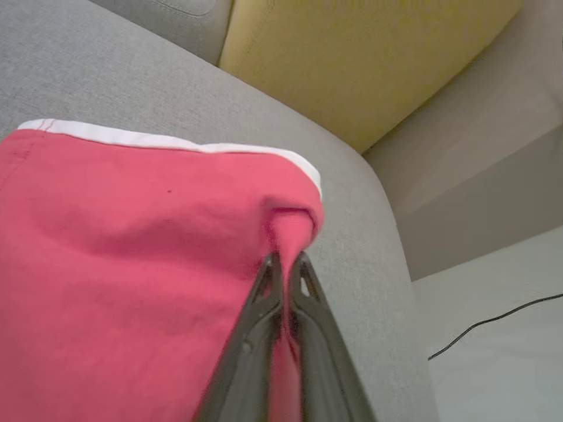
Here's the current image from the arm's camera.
excess range of point (460, 33) relative to point (173, 87) - 0.074 m
viewer distance to point (401, 116) - 0.480 m
est. distance point (173, 87) to point (401, 116) - 0.351 m
front-most of point (499, 143), point (104, 56) - point (104, 56)
